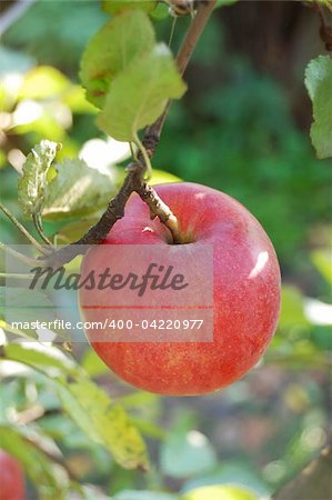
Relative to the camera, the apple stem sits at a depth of 55.3 cm.
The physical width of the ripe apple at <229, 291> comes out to 8.0 cm.
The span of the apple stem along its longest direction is 2.7 cm.
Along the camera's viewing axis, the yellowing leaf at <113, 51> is 51.1 cm out.
